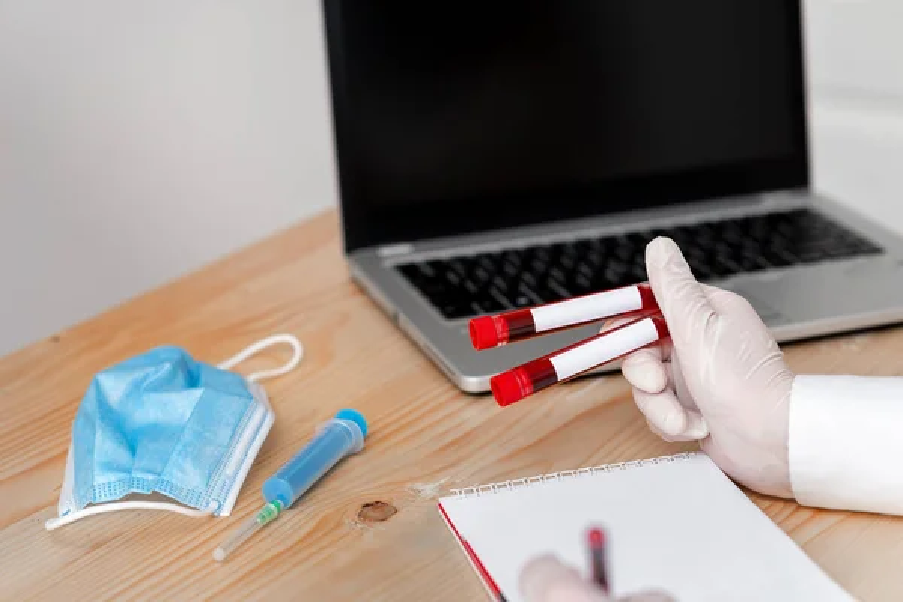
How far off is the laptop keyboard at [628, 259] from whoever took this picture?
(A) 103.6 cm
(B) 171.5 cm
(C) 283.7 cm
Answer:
(A) 103.6 cm
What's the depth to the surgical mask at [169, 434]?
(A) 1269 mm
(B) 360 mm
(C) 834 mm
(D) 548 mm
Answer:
(C) 834 mm
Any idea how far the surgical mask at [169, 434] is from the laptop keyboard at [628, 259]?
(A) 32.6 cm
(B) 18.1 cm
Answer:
(A) 32.6 cm
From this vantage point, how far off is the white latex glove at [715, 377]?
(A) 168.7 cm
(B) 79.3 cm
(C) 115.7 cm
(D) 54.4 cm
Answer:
(B) 79.3 cm
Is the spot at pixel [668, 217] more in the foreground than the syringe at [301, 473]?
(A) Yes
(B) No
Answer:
(B) No
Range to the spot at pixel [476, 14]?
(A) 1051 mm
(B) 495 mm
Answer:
(A) 1051 mm
